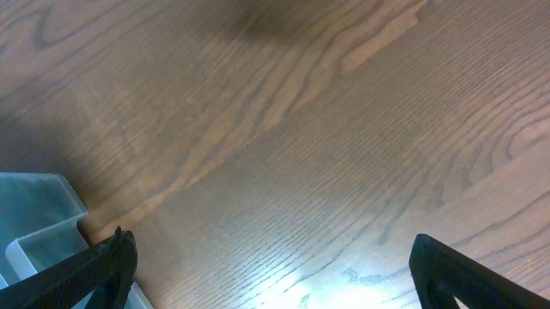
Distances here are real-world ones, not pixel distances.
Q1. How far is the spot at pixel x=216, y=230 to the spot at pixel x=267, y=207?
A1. about 6.7 cm

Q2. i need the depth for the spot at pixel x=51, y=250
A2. about 27.5 cm

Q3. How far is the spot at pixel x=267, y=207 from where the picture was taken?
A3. about 32.0 cm

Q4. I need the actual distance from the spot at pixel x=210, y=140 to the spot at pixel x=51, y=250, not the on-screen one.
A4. about 19.3 cm

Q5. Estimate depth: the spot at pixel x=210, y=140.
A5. about 32.6 cm

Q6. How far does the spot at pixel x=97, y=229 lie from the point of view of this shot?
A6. about 34.0 cm

